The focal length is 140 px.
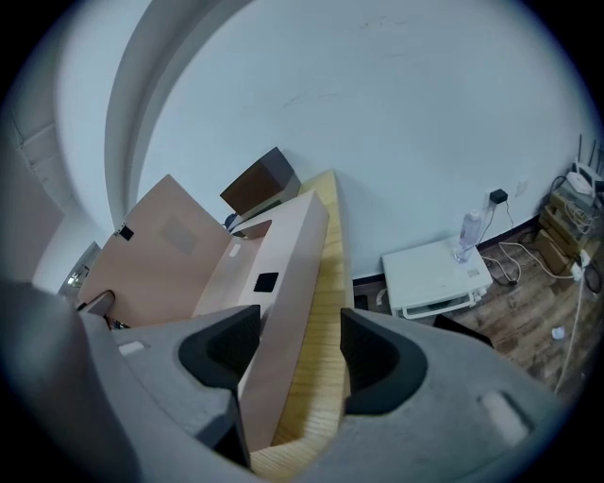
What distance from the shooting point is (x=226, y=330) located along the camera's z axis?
5.7 centimetres

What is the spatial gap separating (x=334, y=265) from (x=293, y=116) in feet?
1.310

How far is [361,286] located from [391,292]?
344mm

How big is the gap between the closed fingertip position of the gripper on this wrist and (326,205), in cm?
22.5

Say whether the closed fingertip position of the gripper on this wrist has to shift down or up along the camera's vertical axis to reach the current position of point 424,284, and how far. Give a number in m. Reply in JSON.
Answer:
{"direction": "down", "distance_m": 0.123}

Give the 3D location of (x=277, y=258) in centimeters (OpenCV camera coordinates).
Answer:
(-2.1, 1.7, 12.7)

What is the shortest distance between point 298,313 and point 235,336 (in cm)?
6.5

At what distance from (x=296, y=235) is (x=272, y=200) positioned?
0.243 meters

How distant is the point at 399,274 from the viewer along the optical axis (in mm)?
530

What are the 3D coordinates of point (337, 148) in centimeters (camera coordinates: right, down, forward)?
(10.4, -26.0, 36.1)

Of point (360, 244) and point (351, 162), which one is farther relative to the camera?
point (360, 244)

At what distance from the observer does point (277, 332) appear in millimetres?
99

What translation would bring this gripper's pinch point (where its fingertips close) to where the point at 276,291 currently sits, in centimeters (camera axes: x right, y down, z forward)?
(-1.2, -1.1, 0.1)

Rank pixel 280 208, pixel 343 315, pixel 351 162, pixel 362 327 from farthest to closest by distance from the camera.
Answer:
pixel 351 162, pixel 280 208, pixel 343 315, pixel 362 327

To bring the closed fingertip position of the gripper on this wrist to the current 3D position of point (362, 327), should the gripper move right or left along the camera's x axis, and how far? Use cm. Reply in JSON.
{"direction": "right", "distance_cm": 3.9}

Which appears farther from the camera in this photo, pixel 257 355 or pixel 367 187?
pixel 367 187

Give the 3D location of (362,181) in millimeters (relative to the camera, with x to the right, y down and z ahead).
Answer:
(197, -184, 414)

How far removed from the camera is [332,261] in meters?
0.180

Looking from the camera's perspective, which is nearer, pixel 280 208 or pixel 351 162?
pixel 280 208

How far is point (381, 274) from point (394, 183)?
535 millimetres

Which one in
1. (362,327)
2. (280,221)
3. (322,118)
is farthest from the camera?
(322,118)

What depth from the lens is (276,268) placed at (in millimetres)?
121

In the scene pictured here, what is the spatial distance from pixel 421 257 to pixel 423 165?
378 millimetres

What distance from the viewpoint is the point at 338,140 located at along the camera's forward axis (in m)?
0.344

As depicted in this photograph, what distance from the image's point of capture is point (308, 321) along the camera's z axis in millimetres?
138

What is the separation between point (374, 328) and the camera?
5.8 centimetres

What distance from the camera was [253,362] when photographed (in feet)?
0.253
